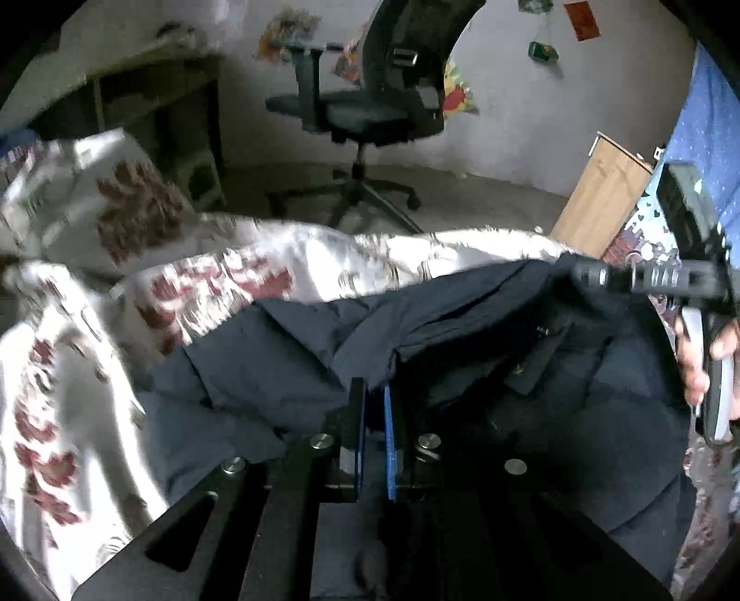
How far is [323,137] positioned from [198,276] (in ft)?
4.88

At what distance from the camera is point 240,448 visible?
0.458 ft

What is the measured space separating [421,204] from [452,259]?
1143 millimetres

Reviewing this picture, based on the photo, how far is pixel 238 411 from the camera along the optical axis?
0.16 metres

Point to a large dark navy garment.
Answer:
(462, 351)

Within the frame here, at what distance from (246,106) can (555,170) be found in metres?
2.31

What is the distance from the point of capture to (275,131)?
50.05 inches

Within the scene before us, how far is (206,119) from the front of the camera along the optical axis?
105.5 centimetres

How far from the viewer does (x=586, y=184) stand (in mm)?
1009

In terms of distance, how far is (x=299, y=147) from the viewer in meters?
1.39

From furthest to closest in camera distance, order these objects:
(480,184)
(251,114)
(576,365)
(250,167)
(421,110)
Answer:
(480,184), (250,167), (251,114), (421,110), (576,365)

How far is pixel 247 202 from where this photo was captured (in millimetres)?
1148

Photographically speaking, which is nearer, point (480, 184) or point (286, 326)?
point (286, 326)

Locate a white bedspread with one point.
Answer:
(83, 416)

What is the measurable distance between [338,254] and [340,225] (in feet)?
2.89

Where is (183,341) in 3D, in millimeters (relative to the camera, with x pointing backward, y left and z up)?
(-210, 165, -27)

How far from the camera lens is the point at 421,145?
1.53m

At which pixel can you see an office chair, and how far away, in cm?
(370, 107), 61.3 cm

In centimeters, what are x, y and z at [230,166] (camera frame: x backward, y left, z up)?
(-134.3, 81.7, 84.3)

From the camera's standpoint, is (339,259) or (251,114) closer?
(339,259)
